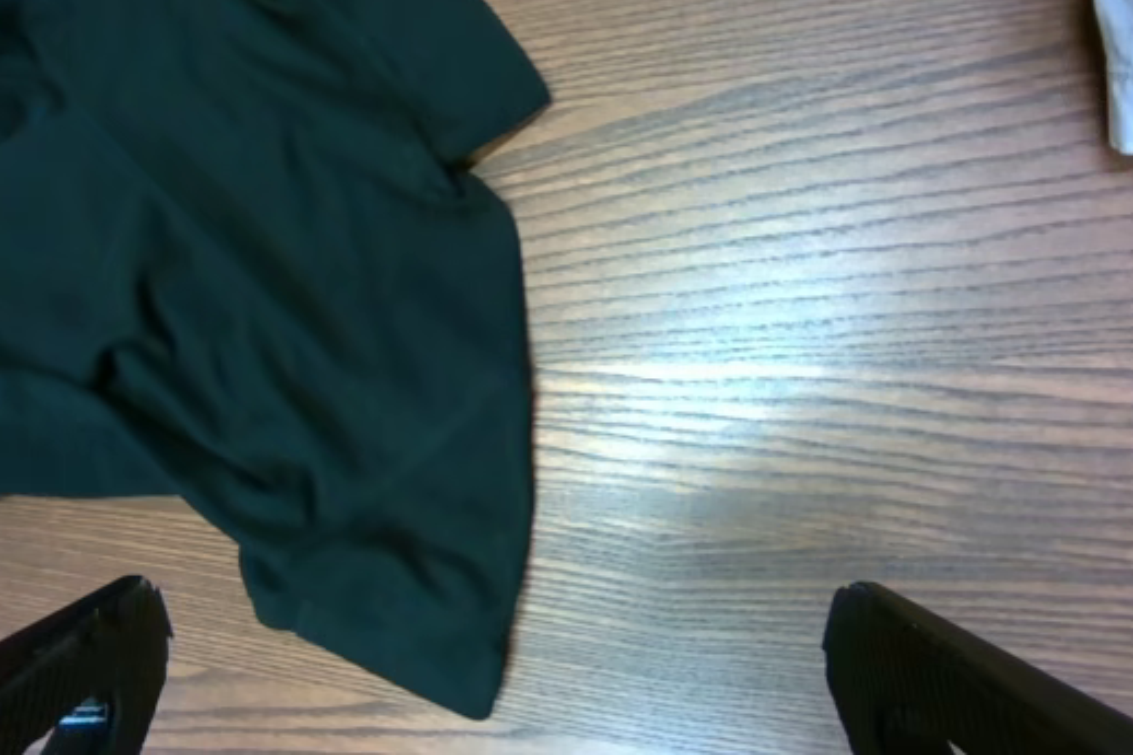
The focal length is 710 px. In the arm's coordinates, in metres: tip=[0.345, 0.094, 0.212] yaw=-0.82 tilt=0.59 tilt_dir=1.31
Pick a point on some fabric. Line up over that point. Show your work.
Fabric: at (173, 296)
Going straight down, the gripper lands at: (670, 472)
Error right in the image ≈ -0.265 m
Error up in the image ≈ 0.085 m
Image right, in the arm's axes = (cos(yaw), sin(yaw)) = (cos(-0.82), sin(-0.82)) = (0.682, -0.731)
Image up, in the arm's axes = (-sin(yaw), cos(yaw)) = (0.731, 0.682)
Move = error right * image right + error up * image up = -0.265 * (0.682, -0.731) + 0.085 * (0.731, 0.682) = (-0.119, 0.252) m
Goal = tip + move = (0.345, 0.094) + (-0.119, 0.252) = (0.226, 0.346) m
Distance to move = sqrt((-0.119)^2 + 0.252^2) = 0.279 m
Lined up before moving (within 0.02 m)? 0.279 >= 0.02, so no
